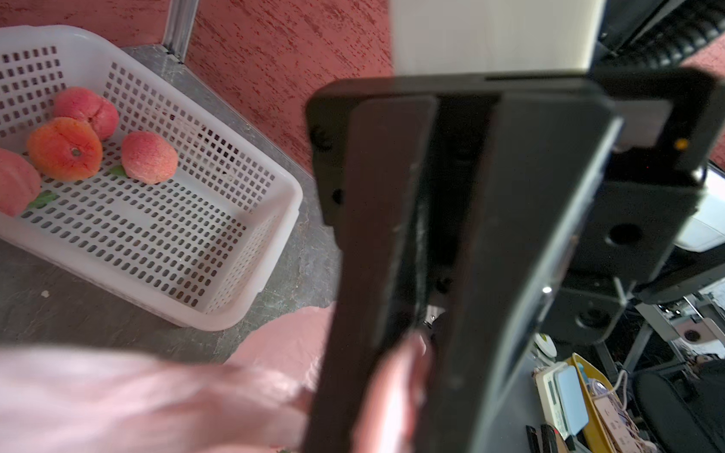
<question>More than 20 cm between the camera and the surface at 325,90? True or false?</question>
<answer>False.</answer>
<question>More than 20 cm between the camera and the surface at 640,18? True or false?</question>
<answer>False.</answer>
<question>More than 40 cm between the camera and the surface at 278,93? True or false?</question>
<answer>True.</answer>
<question>More than 40 cm between the camera and the surface at 253,4? True or false?</question>
<answer>True.</answer>
